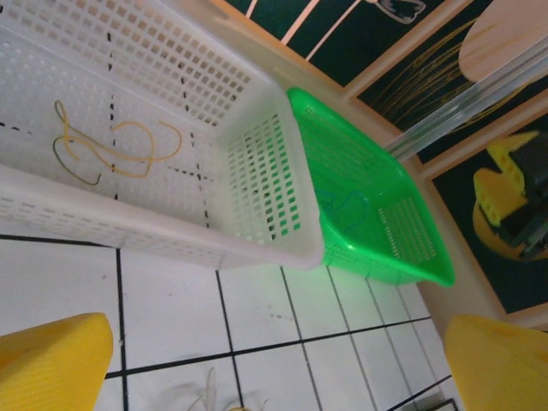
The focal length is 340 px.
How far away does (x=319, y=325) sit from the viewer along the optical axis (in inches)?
16.31

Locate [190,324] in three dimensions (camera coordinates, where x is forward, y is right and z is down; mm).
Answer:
(297, -72, 103)

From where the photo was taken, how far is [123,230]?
22.8cm

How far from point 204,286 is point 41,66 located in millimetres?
260

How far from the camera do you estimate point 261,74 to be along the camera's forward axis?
1.342ft

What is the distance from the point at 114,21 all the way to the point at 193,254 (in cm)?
25.1

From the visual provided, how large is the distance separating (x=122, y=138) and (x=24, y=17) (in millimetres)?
134

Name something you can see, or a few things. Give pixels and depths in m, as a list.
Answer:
- white basket (257, 171): 0.387 m

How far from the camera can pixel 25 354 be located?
0.069 metres

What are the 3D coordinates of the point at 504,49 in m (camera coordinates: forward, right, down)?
(0.631, 0.437, -0.298)

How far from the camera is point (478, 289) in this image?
66.6 cm

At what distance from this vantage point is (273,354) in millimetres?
344

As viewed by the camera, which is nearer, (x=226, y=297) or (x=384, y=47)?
(x=226, y=297)

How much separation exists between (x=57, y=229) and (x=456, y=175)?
748 mm

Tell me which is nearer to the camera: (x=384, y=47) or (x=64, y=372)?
(x=64, y=372)

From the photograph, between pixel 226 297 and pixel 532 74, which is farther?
pixel 532 74

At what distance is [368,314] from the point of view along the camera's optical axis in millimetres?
504

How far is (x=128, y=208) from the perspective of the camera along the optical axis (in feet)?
0.610
